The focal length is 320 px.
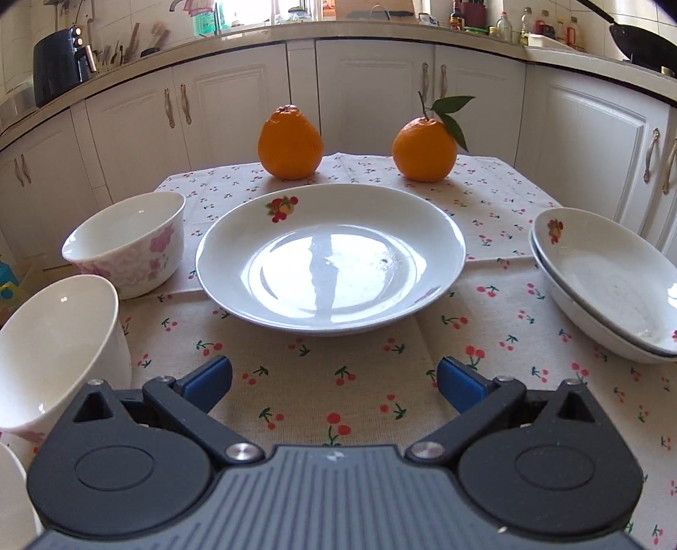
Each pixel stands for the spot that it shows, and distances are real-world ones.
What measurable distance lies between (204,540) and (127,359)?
0.141 metres

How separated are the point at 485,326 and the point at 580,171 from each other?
0.896 meters

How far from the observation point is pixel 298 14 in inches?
36.69

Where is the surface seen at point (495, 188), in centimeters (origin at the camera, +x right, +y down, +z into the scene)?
(20.8, -12.6, 36.1)

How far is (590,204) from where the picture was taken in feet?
2.226

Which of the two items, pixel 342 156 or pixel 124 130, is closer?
pixel 342 156

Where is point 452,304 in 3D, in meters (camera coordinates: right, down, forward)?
(0.076, 0.013, 0.198)

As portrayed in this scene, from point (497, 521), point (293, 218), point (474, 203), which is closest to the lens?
point (497, 521)

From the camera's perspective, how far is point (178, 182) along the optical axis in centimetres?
40.6

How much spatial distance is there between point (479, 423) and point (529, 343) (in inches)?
5.20

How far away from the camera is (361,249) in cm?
24.5

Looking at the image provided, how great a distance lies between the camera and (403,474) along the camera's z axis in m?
0.049

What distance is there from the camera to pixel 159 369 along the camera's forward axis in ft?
0.533

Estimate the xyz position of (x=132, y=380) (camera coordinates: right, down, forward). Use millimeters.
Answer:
(-122, 58, 155)

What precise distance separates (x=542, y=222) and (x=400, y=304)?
0.151 m

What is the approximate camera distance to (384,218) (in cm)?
26.2

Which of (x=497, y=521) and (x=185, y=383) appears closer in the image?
(x=497, y=521)

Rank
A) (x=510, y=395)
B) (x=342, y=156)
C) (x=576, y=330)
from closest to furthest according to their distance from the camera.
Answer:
1. (x=510, y=395)
2. (x=576, y=330)
3. (x=342, y=156)

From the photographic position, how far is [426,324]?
0.185 metres

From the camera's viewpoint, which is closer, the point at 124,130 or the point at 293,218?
the point at 293,218

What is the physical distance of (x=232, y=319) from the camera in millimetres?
196

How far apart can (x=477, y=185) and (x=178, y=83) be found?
3.071ft

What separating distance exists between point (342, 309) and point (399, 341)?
0.138ft
